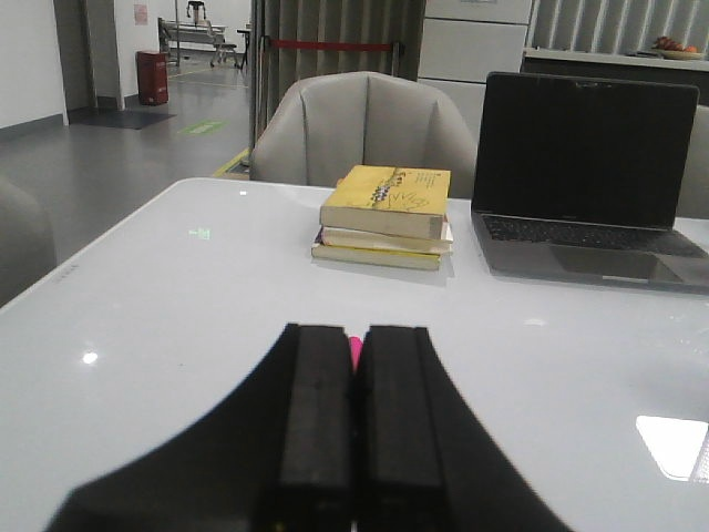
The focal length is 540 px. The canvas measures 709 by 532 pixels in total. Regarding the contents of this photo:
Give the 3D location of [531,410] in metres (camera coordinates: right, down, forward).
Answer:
(0.133, 0.128, 0.415)

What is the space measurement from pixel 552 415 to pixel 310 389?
372 mm

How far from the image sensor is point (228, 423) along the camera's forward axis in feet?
0.264

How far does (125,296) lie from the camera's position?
1.761 feet

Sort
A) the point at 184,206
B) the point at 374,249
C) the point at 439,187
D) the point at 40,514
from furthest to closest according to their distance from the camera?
the point at 184,206
the point at 439,187
the point at 374,249
the point at 40,514

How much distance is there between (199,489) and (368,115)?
1170mm

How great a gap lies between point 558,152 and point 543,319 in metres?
0.347

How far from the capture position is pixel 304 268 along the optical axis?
62.4 cm

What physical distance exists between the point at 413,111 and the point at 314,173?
25.1cm

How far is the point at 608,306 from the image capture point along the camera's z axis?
0.583m

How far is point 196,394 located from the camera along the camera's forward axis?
0.407 meters

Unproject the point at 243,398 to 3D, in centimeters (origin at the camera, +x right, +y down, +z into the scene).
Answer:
(-1.8, 2.5, 8.8)

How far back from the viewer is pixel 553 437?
1.277ft

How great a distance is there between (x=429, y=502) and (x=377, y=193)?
2.075ft

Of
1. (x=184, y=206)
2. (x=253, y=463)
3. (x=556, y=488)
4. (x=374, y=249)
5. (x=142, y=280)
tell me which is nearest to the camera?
(x=253, y=463)

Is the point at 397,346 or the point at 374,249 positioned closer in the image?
the point at 397,346

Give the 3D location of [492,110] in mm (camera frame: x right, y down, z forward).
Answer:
(200, -191, 795)

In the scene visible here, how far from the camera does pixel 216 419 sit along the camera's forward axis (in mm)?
82

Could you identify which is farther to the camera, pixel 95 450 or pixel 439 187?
pixel 439 187

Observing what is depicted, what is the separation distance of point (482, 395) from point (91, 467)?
0.278 m

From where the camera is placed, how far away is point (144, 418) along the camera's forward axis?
1.245 feet

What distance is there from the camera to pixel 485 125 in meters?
0.800
